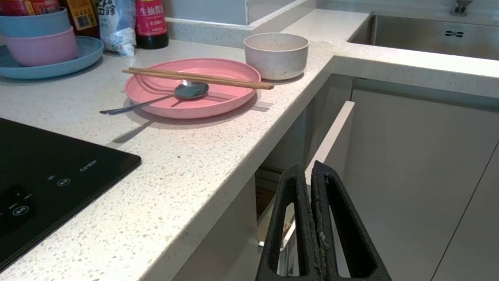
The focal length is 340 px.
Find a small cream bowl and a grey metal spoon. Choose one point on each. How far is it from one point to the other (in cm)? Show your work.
Small cream bowl: pixel (276, 55), depth ≈ 55.1 cm
Grey metal spoon: pixel (161, 97), depth ≈ 49.2 cm
Offset in the image plane ≈ 19.0 cm
Depth offset = 55.1 - 49.2 = 5.9 cm
Straight-line distance = sqrt(offset in the image plane^2 + depth offset^2) = sqrt(19.0^2 + 5.9^2) = 19.9 cm
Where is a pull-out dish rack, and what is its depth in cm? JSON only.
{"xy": [330, 142], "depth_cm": 58.3}
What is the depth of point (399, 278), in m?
1.044
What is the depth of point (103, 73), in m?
0.606
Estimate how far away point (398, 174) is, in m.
0.824
